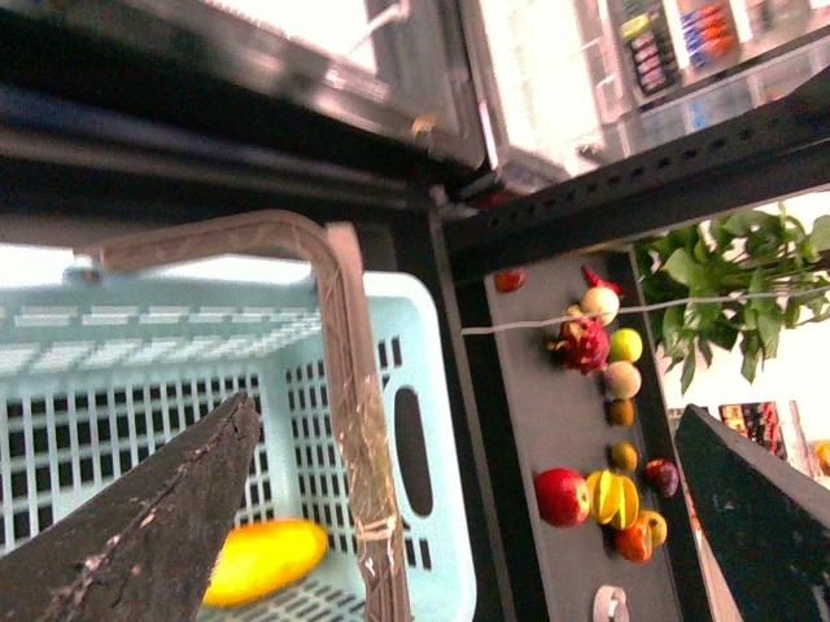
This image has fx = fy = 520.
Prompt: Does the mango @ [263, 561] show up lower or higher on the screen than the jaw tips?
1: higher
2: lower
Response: 2

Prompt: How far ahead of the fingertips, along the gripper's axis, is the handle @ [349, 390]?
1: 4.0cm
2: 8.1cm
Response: 2

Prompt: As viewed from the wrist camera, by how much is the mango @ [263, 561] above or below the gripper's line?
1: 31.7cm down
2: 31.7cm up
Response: 1

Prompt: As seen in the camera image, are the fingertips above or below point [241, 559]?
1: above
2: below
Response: 1

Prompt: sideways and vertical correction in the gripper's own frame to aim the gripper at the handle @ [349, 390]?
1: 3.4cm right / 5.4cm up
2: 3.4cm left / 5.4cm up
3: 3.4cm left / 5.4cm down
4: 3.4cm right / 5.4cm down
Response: 3

